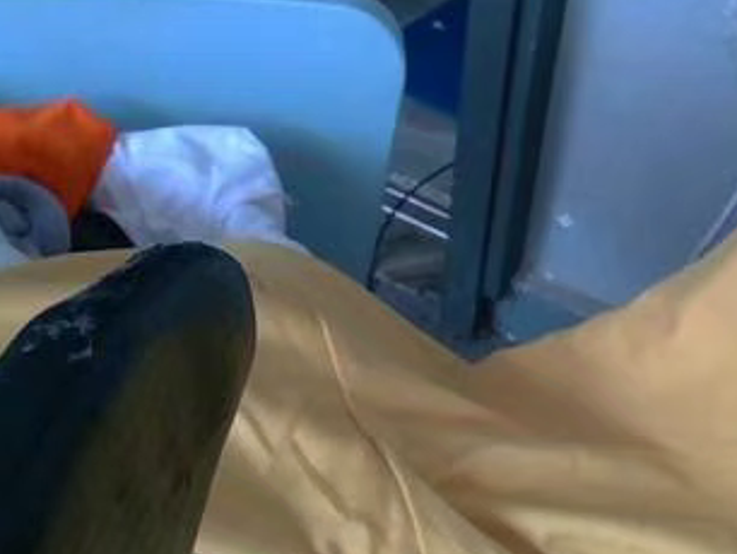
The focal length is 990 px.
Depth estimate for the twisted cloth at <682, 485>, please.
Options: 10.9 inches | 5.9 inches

10.9 inches

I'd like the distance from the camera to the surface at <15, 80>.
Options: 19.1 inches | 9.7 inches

19.1 inches

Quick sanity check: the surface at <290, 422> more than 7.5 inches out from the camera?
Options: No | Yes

Yes

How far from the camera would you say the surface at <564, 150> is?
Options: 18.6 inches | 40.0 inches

40.0 inches

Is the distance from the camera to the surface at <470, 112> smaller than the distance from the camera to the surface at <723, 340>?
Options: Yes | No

No

